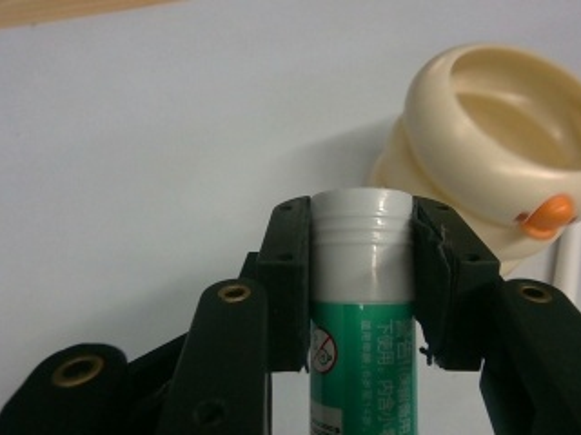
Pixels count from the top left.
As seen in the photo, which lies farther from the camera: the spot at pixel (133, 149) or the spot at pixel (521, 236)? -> the spot at pixel (133, 149)
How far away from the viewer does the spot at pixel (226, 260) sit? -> approx. 0.218 m
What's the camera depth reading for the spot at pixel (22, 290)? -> approx. 0.199 m
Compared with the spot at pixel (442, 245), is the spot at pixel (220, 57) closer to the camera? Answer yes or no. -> no
